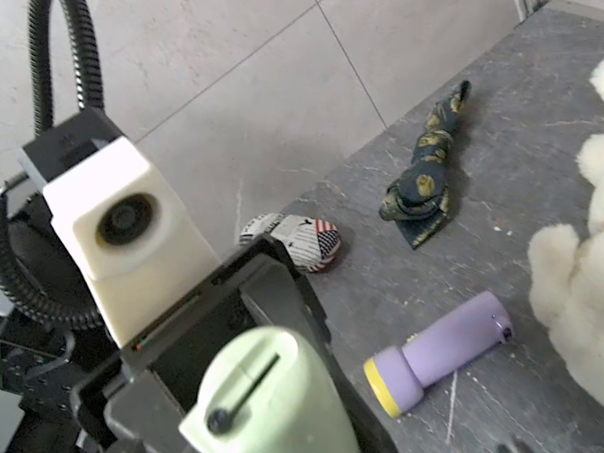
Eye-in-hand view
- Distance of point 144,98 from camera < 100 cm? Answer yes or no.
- yes
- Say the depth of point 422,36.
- approx. 72.7 cm
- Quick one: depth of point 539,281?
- approx. 32.4 cm
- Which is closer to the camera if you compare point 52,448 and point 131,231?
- point 131,231
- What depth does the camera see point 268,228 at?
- approx. 64.8 cm
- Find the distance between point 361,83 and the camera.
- approx. 74.0 cm
